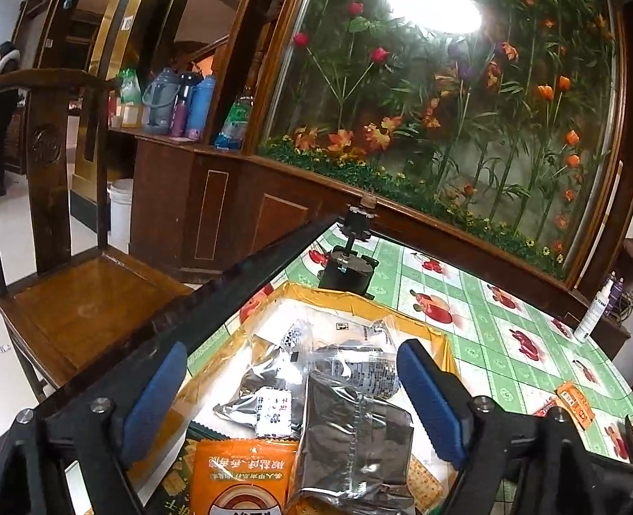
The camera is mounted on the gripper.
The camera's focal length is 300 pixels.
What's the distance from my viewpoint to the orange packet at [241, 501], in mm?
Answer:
That's 112 mm.
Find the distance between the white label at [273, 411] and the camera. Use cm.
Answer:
Its depth is about 17.1 cm.
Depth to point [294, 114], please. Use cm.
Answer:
Its depth is about 133.4 cm.
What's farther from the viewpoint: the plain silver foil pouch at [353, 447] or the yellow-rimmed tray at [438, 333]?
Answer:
It's the yellow-rimmed tray.
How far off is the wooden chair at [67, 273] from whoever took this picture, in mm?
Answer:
It's about 578 mm away.
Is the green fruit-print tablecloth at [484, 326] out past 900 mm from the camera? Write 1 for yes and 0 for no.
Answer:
0
